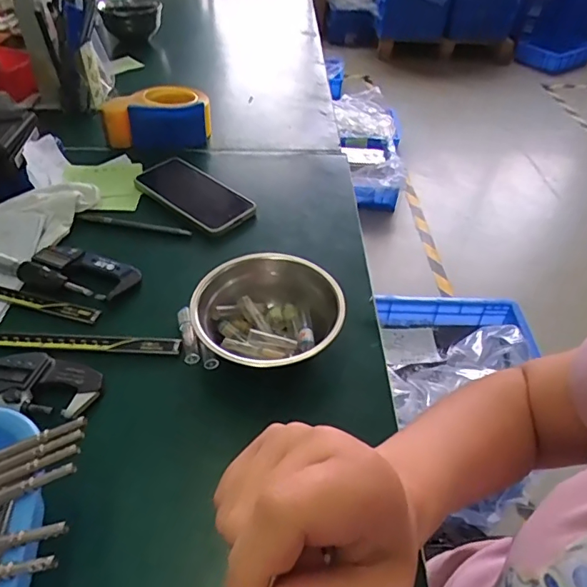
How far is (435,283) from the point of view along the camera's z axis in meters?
1.559

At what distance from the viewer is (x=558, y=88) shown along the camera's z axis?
2.129 meters

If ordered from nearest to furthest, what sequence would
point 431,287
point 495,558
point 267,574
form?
point 267,574, point 495,558, point 431,287

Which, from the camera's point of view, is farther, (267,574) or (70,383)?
(70,383)

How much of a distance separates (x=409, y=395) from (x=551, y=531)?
58.3 centimetres

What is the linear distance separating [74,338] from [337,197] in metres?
0.339

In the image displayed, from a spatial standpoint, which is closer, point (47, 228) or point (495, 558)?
point (495, 558)

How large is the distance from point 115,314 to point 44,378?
8.9cm

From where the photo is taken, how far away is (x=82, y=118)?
2.405 feet

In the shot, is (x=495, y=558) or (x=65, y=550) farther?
(x=495, y=558)

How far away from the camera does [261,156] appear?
671mm

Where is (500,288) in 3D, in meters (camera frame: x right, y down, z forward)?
(0.711, -0.018, 1.705)

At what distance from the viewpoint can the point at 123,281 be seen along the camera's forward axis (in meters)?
0.483

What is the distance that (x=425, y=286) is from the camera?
156.2 centimetres

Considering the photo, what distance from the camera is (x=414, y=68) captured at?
83.32 inches

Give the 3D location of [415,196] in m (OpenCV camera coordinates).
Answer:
(0.434, -0.343, 1.759)

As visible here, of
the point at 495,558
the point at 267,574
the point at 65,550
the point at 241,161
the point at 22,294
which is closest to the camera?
the point at 267,574

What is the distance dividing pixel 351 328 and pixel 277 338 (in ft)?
0.276

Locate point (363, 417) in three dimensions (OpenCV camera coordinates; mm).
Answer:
(59, 104, 416)

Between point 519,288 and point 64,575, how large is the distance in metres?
1.596

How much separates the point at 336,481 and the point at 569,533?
134 mm

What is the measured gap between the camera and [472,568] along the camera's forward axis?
37.7 centimetres

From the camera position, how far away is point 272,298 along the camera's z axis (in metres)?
0.467
